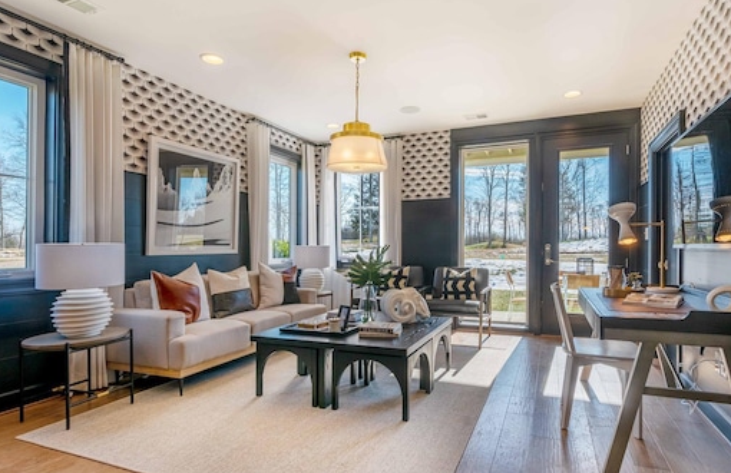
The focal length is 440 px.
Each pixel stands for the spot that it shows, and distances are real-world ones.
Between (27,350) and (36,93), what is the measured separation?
1.89m

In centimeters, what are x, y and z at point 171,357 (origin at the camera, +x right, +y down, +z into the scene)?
(-142, 89, 319)

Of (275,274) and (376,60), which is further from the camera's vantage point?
(275,274)

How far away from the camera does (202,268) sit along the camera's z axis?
467 cm

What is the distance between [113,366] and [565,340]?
10.7 ft

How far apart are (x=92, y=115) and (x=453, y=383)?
11.7 feet

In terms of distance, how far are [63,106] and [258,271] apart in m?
2.36

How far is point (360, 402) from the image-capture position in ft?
10.1

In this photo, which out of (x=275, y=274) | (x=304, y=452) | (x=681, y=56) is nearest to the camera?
(x=304, y=452)

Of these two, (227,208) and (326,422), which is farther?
(227,208)

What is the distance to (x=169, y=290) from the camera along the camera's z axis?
368cm

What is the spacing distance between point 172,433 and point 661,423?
9.80ft

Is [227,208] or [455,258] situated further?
[455,258]

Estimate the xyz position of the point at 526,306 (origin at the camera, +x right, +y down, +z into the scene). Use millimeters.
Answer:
(2077, 898, 5589)

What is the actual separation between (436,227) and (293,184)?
7.09 feet

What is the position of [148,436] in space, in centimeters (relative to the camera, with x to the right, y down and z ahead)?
(-126, 116, 253)

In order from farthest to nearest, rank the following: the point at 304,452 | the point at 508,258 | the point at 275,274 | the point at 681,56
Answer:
the point at 508,258 → the point at 275,274 → the point at 681,56 → the point at 304,452

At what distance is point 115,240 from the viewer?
3.59 m

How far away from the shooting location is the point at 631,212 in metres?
2.91

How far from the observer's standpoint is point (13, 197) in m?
3.14

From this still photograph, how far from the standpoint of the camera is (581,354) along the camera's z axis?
2564mm

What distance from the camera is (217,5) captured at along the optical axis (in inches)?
114

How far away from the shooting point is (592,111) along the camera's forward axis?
204 inches
